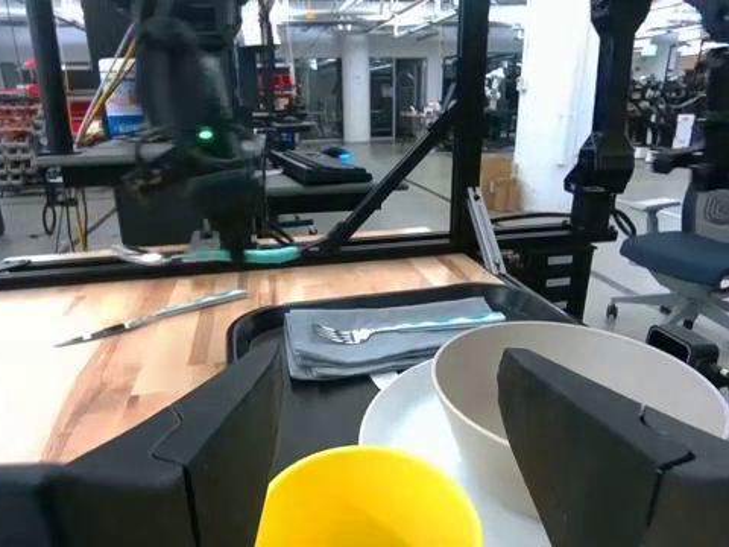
Q: How far does the table knife @ (190, 307) lie from the point of view of this shot, in metres? Roughly is fine. Format: JSON
A: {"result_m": 0.62}
Q: Next, the distance between the spot at (207, 300) and the spot at (713, 470). Report lengths in metres. Roughly is fine. Format: JSON
A: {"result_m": 0.63}
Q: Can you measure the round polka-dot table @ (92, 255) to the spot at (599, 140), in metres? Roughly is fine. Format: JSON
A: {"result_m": null}
Q: Is a bowl in the frame? Format: JSON
A: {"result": true}
